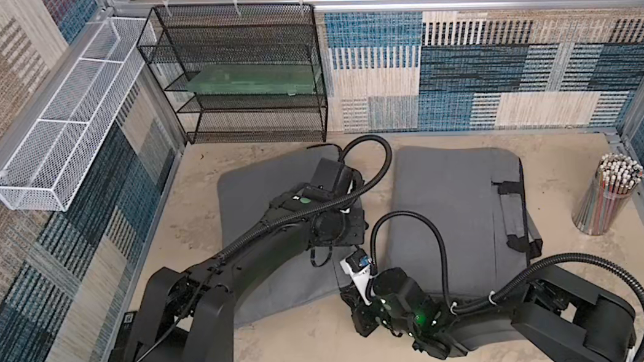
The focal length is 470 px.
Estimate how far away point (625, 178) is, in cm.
90.0
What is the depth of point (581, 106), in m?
1.220
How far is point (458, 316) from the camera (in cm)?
67.5
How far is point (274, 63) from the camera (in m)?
1.104
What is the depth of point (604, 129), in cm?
126.6
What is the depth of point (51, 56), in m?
0.798
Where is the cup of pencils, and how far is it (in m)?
(616, 176), 0.900 m
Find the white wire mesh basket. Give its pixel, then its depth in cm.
(42, 171), 71.3 cm
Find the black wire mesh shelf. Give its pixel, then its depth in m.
(233, 72), 0.996 m
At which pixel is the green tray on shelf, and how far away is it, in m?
(255, 80), 0.951 m
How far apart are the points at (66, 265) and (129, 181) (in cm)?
25.4
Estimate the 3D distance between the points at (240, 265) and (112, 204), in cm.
59.2
